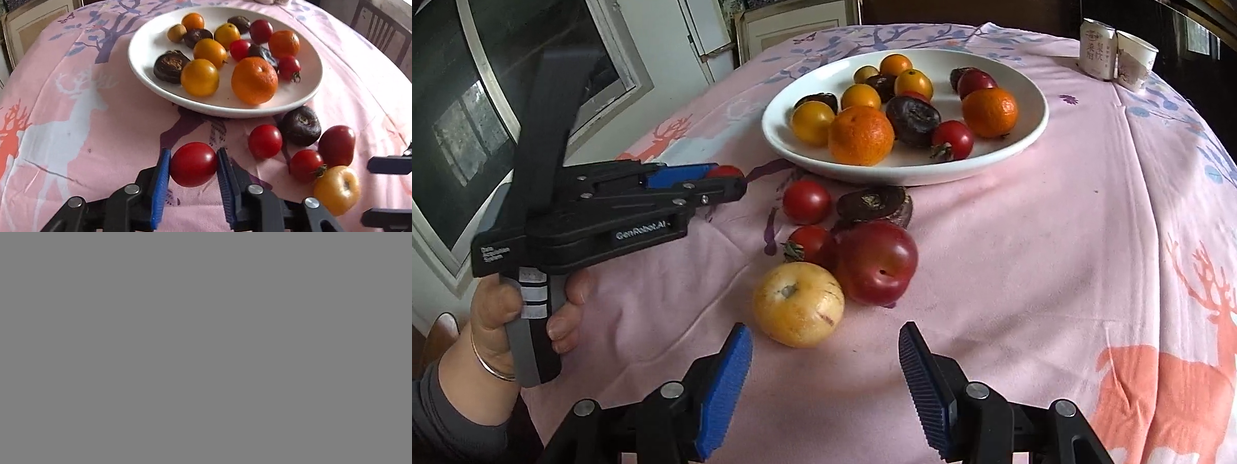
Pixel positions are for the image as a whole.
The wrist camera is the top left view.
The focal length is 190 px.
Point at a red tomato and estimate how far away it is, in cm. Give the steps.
Pixel: (193, 164)
Edges: (193, 141), (193, 187)
Apparent size = 187 - 141 = 46 px
Real size ~ 3.0 cm
Depth = focal length * real size / apparent size = 190 * 3.0 / 46 = 12.4 cm
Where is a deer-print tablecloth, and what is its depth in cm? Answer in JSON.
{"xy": [41, 120], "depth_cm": 17.8}
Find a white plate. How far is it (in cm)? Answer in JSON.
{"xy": [146, 48], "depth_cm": 24.1}
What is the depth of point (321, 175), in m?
0.115
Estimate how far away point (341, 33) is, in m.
0.347
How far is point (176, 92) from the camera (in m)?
0.197
